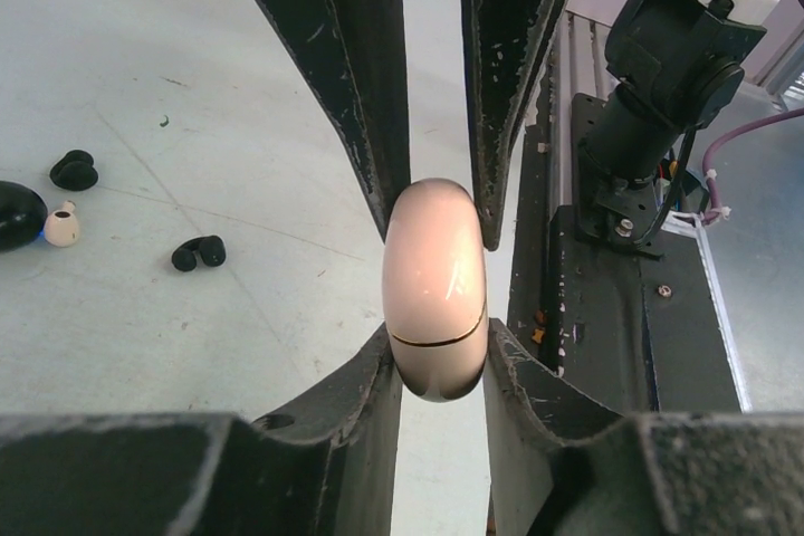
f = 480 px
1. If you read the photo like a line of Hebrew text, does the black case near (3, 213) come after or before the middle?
After
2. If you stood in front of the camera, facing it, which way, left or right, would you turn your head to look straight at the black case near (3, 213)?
Right
